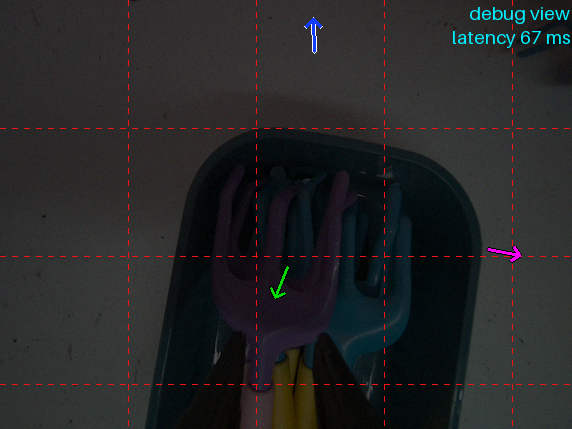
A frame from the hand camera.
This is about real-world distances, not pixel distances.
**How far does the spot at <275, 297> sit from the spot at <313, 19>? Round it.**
about 0.21 meters

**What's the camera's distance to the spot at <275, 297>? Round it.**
about 0.13 meters

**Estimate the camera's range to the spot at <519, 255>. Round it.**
about 0.20 meters

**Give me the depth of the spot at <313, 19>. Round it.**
about 0.20 meters

